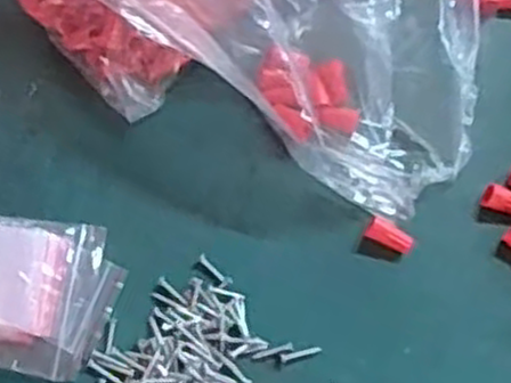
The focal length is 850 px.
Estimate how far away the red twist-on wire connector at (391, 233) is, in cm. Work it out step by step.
Edge pixels: (367, 224), (412, 247)
Real size ≈ 2.5 cm
Size in pixels = √((412 − 367)² + (247 − 224)²) = 51 px
Depth = focal length × real size ÷ size in pixels = 850 × 2.5 ÷ 51 = 41.7 cm
